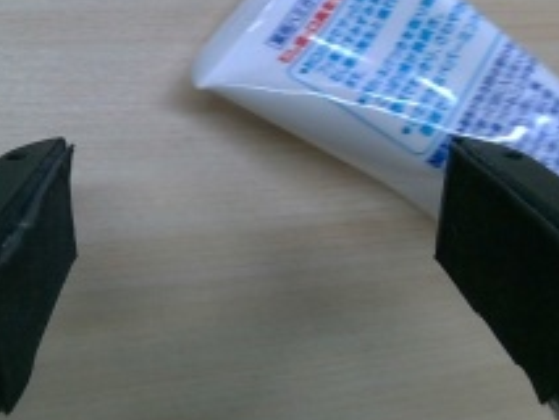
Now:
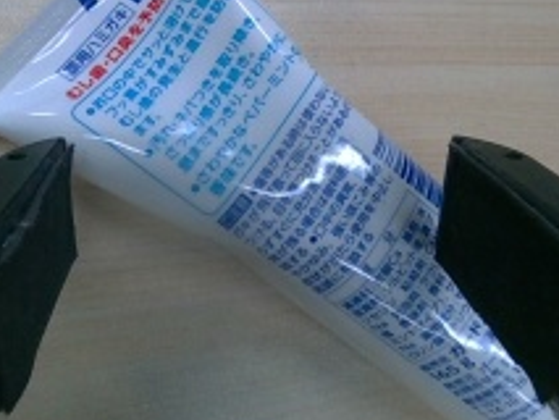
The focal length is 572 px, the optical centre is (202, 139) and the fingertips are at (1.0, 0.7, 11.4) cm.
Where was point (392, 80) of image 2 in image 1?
[545, 54]
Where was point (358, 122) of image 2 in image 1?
[544, 70]
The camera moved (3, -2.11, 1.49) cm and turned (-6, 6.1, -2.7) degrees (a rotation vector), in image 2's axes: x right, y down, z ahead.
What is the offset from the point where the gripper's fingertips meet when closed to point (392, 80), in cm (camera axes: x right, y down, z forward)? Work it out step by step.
In image 1: (545, 54)
Lens distortion: small
Without the rotation = (545, 54) rotated by (6, -6.1, 2.7) degrees = (477, 13)
Parallax in x = 477 − 392 = 85 px
Pixels from centre = 477 − 202 = 275 px
Depth = (focal length × move right − pixels from centre × move ahead) / parallax = (572 × 3 − 275 × 1.49) / 85 = (1716 − 409.75) / 85 = 1306.25 / 85 = 15.4 cm
Right of the camera = (x − centre x) × depth / focal length = (392 − 202) × 15.4 / 572 = 5.1 cm
Down from the camera = (y − centre y) × depth / focal length = (80 − 139) × 15.4 / 572 = -1.6 cm
From the fingertips = (right, down, depth) − fingertips = (5.1, -1.6, 15.4) − (1.0, 0.7, 11.4) = (4.1, -2.3, 4.0) cm
Between the fingers? no
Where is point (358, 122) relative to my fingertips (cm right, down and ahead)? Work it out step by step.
In image 1: (544, 70)
Lens distortion: small
Without the rotation = (544, 70) rotated by (6, -6.1, 2.7) degrees = (475, 28)
Parallax in x = 475 − 358 = 117 px
Pixels from centre = 475 − 202 = 273 px
Depth = (focal length × move right − pixels from centre × move ahead) / parallax = (572 × 3 − 273 × 1.49) / 117 = (1716 − 406.77) / 117 = 1309.23 / 117 = 11.2 cm
Right of the camera = (x − centre x) × depth / focal length = (358 − 202) × 11.2 / 572 = 3.1 cm
Down from the camera = (y − centre y) × depth / focal length = (122 − 139) × 11.2 / 572 = -0.3 cm
From the fingertips = (right, down, depth) − fingertips = (3.1, -0.3, 11.2) − (1.0, 0.7, 11.4) = (2.1, -1.0, -0.2) cm
Between the fingers? maybe
